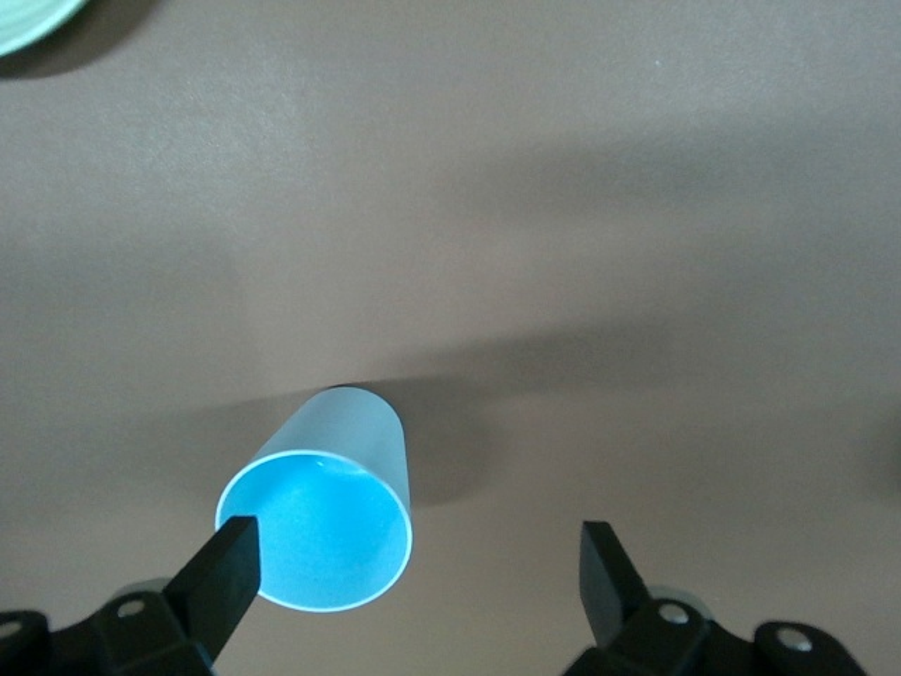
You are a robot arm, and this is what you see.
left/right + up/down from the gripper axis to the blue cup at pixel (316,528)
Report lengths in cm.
The sideways and vertical offset from the gripper's axis to the blue cup at pixel (316,528) is 5.7cm left and 3.6cm down.
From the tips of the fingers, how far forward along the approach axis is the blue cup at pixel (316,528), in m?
The forward distance from the fingertips along the gripper's pointing direction to the blue cup at pixel (316,528) is 0.096m.
